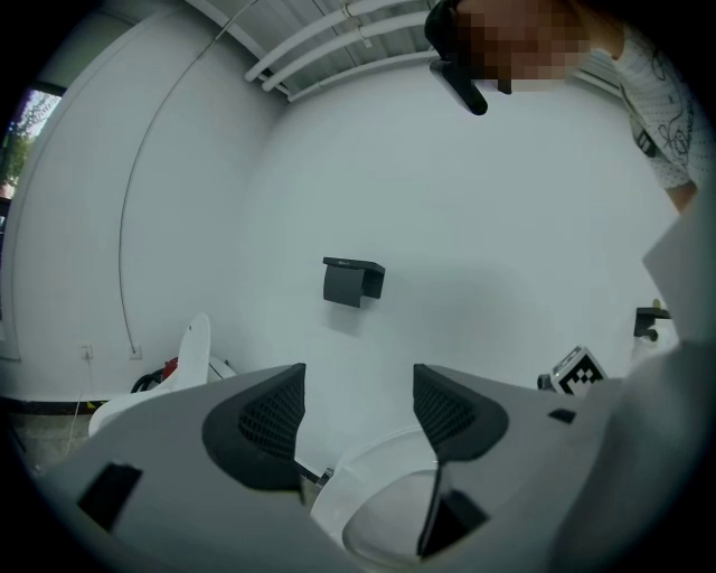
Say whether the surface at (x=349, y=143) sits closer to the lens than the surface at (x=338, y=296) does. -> no
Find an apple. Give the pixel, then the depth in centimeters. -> I don't see an apple.
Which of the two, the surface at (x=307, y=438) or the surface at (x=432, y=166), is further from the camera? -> the surface at (x=307, y=438)
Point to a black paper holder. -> (x=352, y=281)
